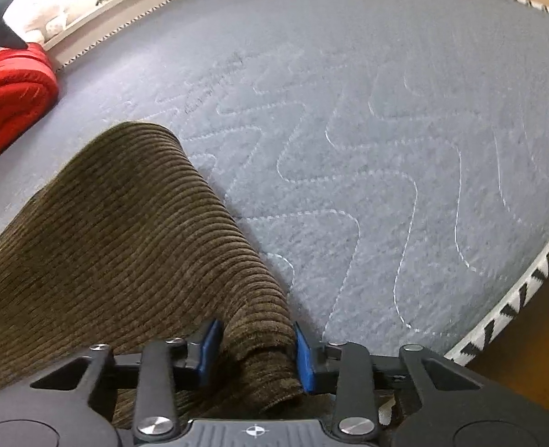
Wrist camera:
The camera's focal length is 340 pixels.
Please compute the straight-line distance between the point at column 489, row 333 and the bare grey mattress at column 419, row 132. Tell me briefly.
Straight line: 177 mm.

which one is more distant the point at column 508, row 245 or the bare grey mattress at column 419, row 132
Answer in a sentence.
The bare grey mattress at column 419, row 132 is deeper.

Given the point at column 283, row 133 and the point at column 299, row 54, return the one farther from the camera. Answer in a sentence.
The point at column 299, row 54 is further away.

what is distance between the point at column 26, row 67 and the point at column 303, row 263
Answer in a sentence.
I'd say 904 mm.

